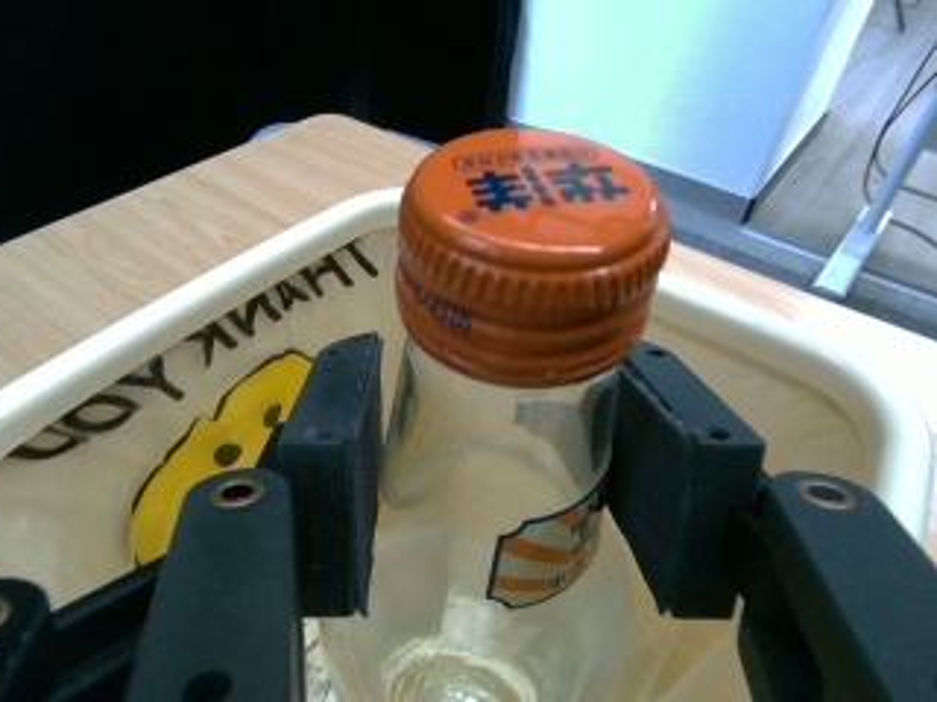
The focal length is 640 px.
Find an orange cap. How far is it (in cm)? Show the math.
Position in the image: (534, 226)
Opposite edges: (400, 251), (661, 263)
Apparent span = sqrt((661 - 400)**2 + (263 - 251)**2) = 261 px
Real span ~ 2.8 cm
Depth = focal length * real span / apparent span = 640 * 2.8 / 261 = 6.9 cm
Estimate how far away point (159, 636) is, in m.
0.05
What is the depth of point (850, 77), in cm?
254.0
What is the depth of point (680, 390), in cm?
8.4
